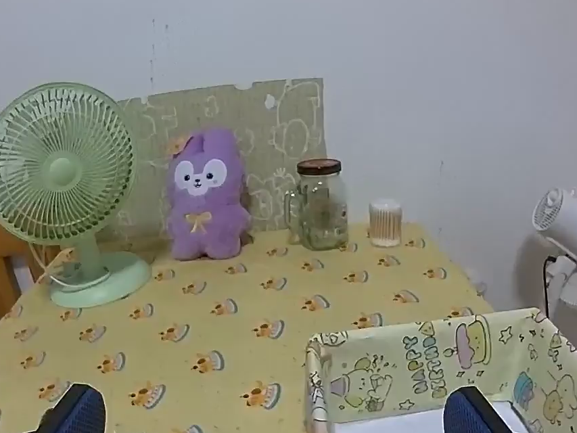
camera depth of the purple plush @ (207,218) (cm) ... 66
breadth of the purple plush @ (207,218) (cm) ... 13
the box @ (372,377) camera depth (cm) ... 30
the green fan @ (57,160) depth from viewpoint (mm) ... 447
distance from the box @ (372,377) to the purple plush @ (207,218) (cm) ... 44
